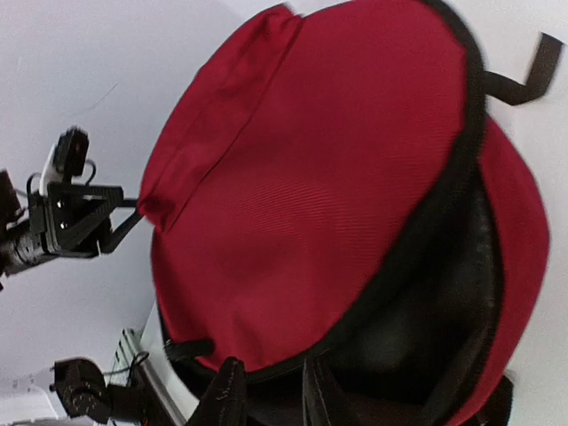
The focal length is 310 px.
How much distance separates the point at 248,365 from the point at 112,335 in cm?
52.8

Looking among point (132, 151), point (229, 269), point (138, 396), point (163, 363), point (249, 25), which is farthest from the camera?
point (132, 151)

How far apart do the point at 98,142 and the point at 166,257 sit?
374 millimetres

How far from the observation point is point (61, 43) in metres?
0.416

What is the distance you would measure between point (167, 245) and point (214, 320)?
0.103m

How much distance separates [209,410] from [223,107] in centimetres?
22.7

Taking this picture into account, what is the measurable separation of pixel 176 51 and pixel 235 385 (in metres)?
0.659

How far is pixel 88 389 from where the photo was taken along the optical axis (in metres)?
0.312

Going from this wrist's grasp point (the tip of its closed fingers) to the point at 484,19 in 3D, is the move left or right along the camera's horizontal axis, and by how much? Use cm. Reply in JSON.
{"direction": "right", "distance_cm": 23.2}

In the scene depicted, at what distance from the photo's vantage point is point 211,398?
0.224 ft

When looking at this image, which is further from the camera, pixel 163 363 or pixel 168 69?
pixel 168 69

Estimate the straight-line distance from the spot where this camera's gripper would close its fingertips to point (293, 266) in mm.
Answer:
65

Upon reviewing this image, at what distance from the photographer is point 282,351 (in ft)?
0.482

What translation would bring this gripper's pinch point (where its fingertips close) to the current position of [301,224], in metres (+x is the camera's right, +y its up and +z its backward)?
(0.010, 0.046, -0.059)

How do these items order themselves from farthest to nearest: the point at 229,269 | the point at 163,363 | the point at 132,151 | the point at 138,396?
the point at 132,151, the point at 163,363, the point at 138,396, the point at 229,269

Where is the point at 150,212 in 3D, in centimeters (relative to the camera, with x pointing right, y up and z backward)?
(-12.1, 0.1, -27.6)

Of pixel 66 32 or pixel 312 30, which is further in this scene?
pixel 66 32

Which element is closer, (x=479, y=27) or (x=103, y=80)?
(x=479, y=27)

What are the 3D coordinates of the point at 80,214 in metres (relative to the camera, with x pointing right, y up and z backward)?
(-0.200, -0.001, -0.267)

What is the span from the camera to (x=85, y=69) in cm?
45.6

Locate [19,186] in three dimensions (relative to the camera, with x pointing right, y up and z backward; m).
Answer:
(-0.456, 0.048, -0.405)

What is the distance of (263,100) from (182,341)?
18.3 centimetres

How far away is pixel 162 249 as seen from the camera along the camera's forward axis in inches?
10.41

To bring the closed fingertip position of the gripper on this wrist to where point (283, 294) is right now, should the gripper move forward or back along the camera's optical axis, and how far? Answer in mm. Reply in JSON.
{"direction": "forward", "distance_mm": 62}

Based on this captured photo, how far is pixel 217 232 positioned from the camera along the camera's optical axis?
20.3 cm

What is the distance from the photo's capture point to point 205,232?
21.5 centimetres

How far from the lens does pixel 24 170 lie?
410 millimetres
